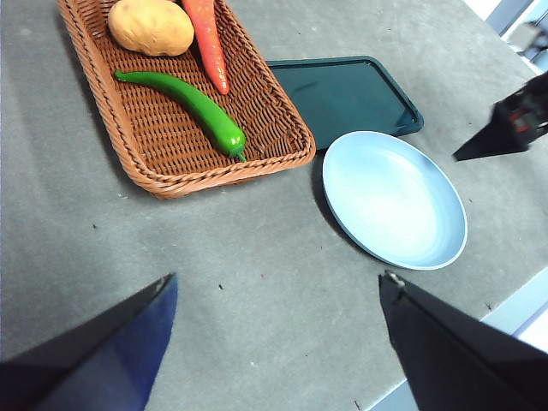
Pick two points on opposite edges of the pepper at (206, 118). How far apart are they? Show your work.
True span ≈ 14.6 cm
Endpoints: (138, 71), (245, 145)
Span in the image = √((245 − 138)² + (145 − 71)²) = 130 px
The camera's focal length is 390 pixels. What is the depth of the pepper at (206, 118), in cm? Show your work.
Depth = focal length × true span / span in the image = 390 × 14.6 / 130 = 43.8 cm
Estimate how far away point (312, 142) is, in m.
0.416
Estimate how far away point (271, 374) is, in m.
0.330
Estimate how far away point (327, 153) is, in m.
0.471
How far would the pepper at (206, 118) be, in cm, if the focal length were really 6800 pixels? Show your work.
Depth = focal length × true span / span in the image = 6800 × 14.6 / 130 = 763.7 cm
